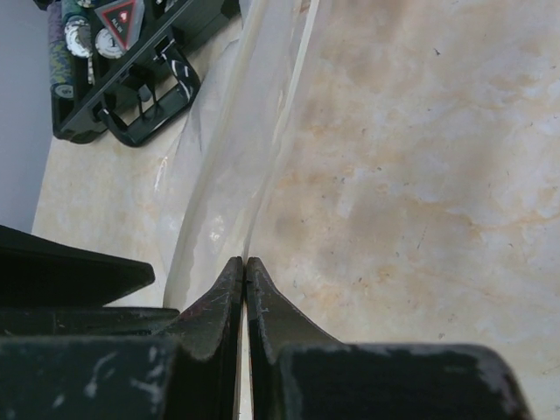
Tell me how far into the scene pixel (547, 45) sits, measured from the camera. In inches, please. It's about 8.8in away.
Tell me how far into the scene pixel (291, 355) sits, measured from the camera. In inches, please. It's about 1.4in away.
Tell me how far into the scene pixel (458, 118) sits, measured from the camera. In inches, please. It's about 9.6in away.
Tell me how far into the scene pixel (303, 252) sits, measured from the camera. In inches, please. It's about 11.7in away.
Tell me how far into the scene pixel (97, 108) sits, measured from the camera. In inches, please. It's about 16.8in away.
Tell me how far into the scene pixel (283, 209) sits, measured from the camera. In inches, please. It's about 12.3in away.
